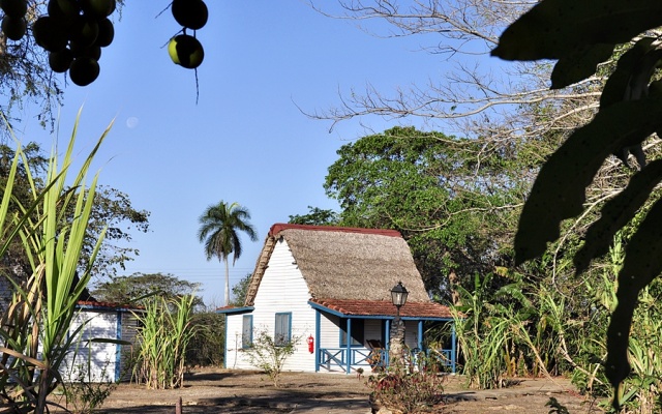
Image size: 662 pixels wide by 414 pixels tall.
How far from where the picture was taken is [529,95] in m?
11.7

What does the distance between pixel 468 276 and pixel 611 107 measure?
34.6 meters

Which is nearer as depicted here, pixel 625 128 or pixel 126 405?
pixel 625 128

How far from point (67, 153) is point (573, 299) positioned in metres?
13.1

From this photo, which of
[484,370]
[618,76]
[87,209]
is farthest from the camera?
[484,370]

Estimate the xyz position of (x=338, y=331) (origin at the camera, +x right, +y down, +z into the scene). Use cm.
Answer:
(25, 404, 2838)

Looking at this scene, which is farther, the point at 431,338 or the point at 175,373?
the point at 431,338

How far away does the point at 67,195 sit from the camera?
11.3 ft

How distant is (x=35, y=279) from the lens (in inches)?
154

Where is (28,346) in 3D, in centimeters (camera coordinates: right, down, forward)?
(-133, 61, 385)

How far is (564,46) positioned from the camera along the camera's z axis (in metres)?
0.76

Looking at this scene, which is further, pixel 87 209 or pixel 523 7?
pixel 523 7

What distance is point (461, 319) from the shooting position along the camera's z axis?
20516mm

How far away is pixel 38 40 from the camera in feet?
4.60

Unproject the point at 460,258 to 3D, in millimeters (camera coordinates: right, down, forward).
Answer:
(5151, 2032, 34750)

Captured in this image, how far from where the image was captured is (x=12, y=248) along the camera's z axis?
2403 centimetres

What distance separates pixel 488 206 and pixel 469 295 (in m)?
7.76

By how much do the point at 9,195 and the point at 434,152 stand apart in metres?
32.4

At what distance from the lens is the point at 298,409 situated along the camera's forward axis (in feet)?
47.3

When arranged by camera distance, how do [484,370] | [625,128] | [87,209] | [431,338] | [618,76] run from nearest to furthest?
[625,128]
[618,76]
[87,209]
[484,370]
[431,338]

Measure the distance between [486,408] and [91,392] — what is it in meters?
6.58

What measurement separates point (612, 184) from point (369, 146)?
2353 centimetres

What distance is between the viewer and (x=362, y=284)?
29219 millimetres
